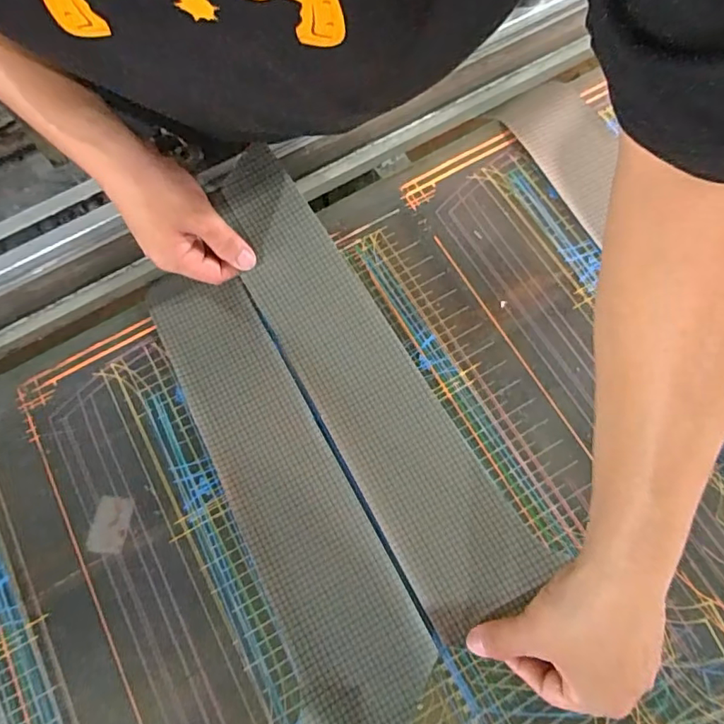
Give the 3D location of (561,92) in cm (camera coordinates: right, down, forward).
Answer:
(20.7, -28.0, 53.5)

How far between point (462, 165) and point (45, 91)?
1.159 ft

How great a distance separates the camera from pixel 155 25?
10.92 inches

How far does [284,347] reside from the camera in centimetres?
45.9

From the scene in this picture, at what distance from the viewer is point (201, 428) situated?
43.9 cm

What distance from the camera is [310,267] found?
462 millimetres

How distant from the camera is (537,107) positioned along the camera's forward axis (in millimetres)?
532

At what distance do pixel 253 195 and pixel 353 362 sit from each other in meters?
0.174

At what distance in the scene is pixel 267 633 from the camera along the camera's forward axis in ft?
1.278

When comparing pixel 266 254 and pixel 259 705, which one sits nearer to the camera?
pixel 259 705

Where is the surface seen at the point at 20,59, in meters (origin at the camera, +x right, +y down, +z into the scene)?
(-0.226, -0.200, 0.346)

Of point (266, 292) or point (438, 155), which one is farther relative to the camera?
point (438, 155)

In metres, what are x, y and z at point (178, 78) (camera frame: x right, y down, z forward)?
(-0.116, -0.179, 0.330)

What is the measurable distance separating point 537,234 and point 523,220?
0.020 meters

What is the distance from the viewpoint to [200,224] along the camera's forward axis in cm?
41.5

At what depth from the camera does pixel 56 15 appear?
27.6 centimetres

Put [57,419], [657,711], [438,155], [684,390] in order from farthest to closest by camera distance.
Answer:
[438,155], [57,419], [657,711], [684,390]

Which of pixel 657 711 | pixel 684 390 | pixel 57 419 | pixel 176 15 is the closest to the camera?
pixel 684 390

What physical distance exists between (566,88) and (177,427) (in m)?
0.511

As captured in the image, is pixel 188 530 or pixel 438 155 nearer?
pixel 188 530

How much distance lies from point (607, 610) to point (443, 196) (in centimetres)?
37.6

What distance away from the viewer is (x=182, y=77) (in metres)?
0.329

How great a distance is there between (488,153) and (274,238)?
235mm
